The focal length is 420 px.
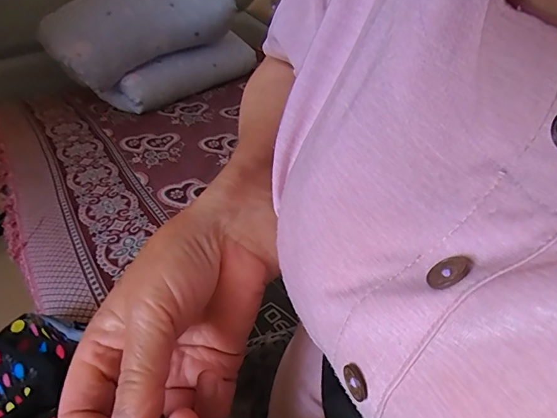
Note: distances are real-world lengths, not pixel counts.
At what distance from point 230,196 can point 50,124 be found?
129.4 cm

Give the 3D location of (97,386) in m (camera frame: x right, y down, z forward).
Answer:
(-0.086, 0.085, 0.198)

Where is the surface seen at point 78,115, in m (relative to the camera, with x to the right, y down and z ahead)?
(-0.655, -0.305, 1.397)

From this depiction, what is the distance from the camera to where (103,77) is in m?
1.294

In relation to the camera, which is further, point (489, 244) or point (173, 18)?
point (173, 18)

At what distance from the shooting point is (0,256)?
1.605m

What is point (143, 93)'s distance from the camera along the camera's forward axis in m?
1.346

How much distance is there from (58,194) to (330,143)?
0.947 meters

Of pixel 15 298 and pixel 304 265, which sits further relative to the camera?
pixel 15 298

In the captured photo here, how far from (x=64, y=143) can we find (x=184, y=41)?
514mm

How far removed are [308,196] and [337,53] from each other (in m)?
0.076

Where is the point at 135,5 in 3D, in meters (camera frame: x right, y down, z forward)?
(-0.423, -0.600, 1.277)

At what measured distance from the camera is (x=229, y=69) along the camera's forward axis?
1.612 metres

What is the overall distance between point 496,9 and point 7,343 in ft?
2.002

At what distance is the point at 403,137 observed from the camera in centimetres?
15.0

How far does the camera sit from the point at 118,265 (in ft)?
2.346

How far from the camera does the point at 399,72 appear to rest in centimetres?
15.1

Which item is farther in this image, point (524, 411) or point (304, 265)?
point (304, 265)

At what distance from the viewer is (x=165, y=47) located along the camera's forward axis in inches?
54.14

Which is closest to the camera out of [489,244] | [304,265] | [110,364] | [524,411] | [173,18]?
[524,411]

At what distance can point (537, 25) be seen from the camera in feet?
0.361

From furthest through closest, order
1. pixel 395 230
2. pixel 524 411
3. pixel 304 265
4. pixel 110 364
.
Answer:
pixel 110 364 > pixel 304 265 > pixel 395 230 > pixel 524 411

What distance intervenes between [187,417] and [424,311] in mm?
115
